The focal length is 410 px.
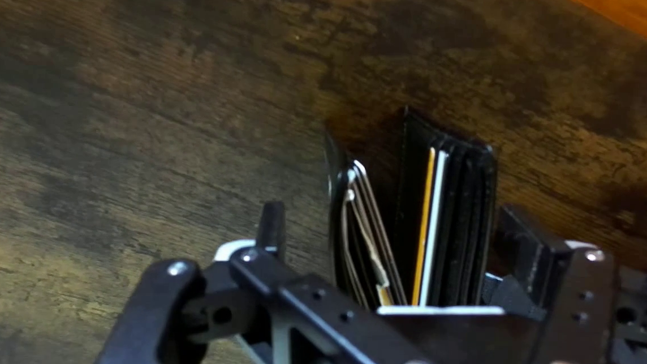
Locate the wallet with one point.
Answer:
(452,217)

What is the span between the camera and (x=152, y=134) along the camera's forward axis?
0.217 meters

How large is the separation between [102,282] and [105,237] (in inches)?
1.17

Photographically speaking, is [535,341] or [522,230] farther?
[522,230]

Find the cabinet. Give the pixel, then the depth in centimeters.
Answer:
(121, 149), 21.9 centimeters

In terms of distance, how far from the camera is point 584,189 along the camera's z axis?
0.240 metres

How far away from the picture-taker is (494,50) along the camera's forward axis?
0.213 m

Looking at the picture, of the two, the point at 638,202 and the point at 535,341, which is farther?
the point at 638,202

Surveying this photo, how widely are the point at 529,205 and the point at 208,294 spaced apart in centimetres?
20.0

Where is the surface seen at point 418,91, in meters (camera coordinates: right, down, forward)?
(0.049, -0.047, 0.217)

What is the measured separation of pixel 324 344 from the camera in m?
0.081

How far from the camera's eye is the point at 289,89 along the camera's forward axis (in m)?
0.214

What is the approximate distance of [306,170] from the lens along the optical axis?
22.8 cm

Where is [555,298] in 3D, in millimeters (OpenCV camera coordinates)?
(51, 26, 93)

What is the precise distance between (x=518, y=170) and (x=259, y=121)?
0.146 meters

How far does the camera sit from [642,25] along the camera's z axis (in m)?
0.213

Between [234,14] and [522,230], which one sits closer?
[522,230]

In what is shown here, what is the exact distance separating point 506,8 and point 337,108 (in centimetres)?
9.6

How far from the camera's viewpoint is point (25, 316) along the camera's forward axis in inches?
9.76
